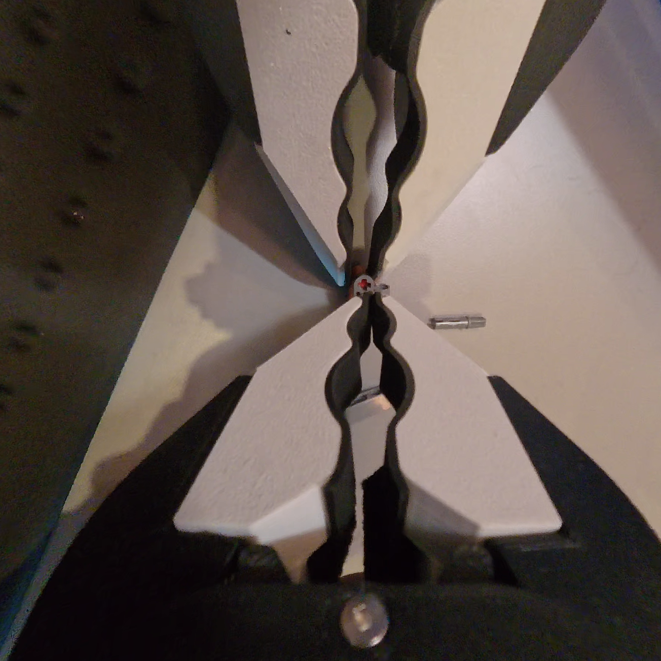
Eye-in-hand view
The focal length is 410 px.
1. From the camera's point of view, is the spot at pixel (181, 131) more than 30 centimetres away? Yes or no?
no
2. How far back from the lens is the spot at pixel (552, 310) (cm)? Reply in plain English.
Judging by eye, the spot at pixel (552, 310) is 18.2 centimetres from the camera.
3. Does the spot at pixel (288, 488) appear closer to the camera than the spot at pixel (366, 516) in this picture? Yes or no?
yes
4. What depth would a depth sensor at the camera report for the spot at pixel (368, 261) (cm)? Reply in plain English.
The spot at pixel (368, 261) lies at roughly 16.6 centimetres from the camera.
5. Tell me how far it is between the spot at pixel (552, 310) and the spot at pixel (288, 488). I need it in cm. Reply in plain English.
The distance of the spot at pixel (552, 310) from the spot at pixel (288, 488) is about 16.2 centimetres.
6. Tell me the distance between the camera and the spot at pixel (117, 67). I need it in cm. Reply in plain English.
Judging by eye, the spot at pixel (117, 67) is 12.9 centimetres from the camera.
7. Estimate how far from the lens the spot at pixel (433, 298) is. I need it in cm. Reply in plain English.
The spot at pixel (433, 298) lies at roughly 17.4 centimetres from the camera.
